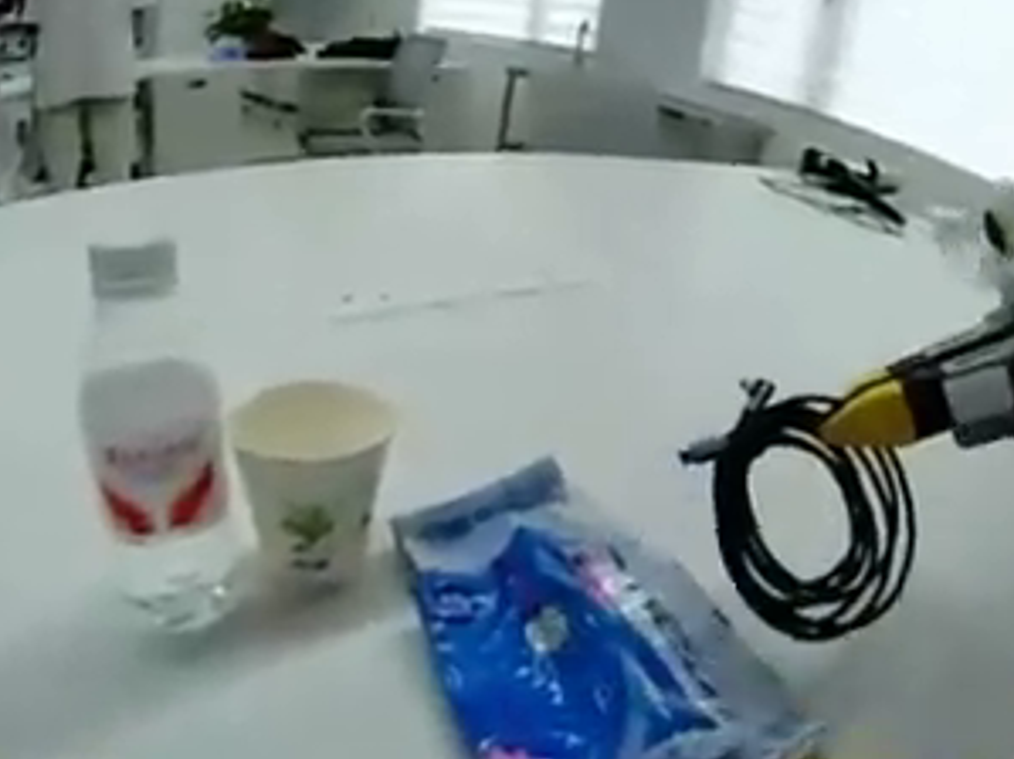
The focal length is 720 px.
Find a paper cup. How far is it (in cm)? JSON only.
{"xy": [310, 442], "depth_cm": 30.9}
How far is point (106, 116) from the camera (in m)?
2.291
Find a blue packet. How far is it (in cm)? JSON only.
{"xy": [605, 692], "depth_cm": 27.3}
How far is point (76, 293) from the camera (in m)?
0.591
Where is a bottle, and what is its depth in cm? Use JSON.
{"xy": [150, 404], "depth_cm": 23.8}
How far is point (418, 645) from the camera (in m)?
0.321
